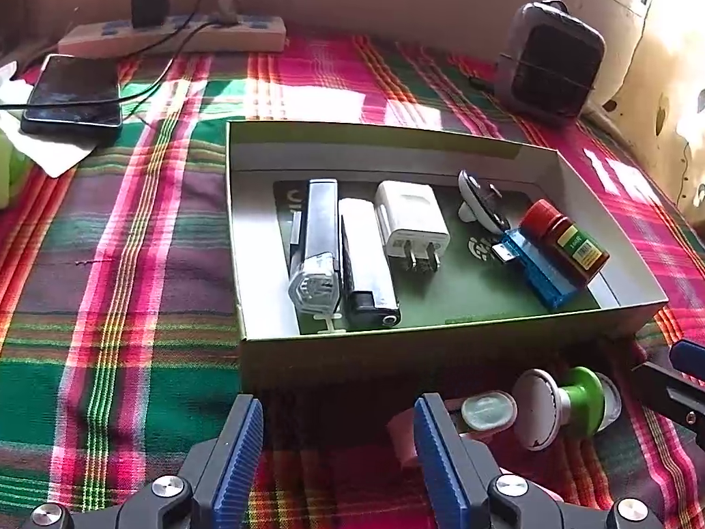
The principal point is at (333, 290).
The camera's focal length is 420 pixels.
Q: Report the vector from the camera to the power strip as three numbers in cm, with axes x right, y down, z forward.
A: (-16.9, -27.2, 35.4)
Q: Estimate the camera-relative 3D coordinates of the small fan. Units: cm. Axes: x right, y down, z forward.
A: (23.6, -25.8, 36.0)
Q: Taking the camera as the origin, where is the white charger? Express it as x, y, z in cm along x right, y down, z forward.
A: (3.8, -3.5, 20.6)
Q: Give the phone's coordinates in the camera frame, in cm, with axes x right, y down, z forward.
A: (-19.4, -14.9, 24.3)
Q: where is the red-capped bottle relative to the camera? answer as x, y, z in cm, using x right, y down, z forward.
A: (13.5, -3.3, 21.9)
